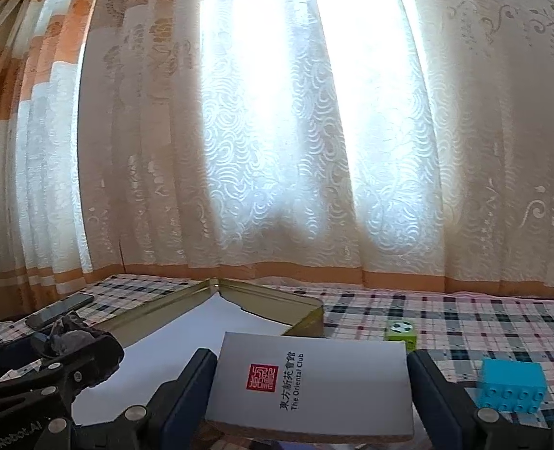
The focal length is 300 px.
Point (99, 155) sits sixty-five centimetres from the camera.
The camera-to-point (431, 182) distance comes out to forty-one centimetres.
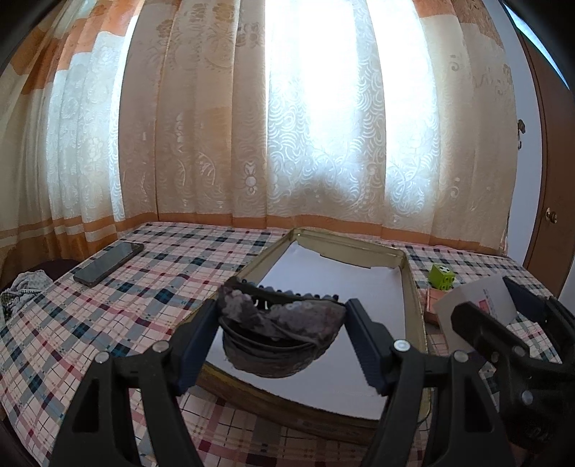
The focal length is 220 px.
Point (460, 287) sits nine centimetres from the camera.
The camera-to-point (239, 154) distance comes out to forty-five centimetres.
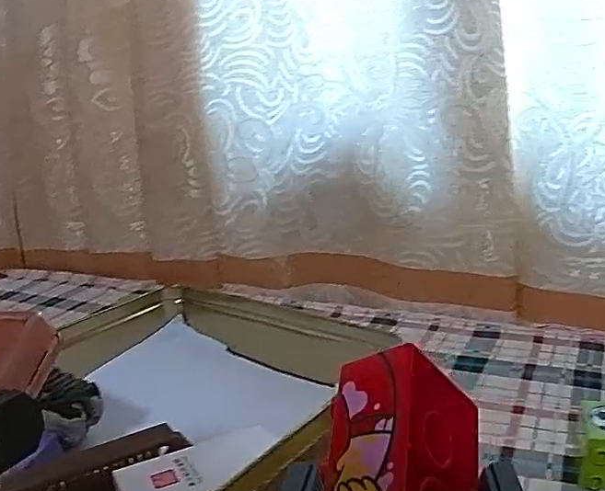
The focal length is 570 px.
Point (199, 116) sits fifty-one centimetres from the camera.
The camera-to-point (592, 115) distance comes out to thirty-seven centimetres.
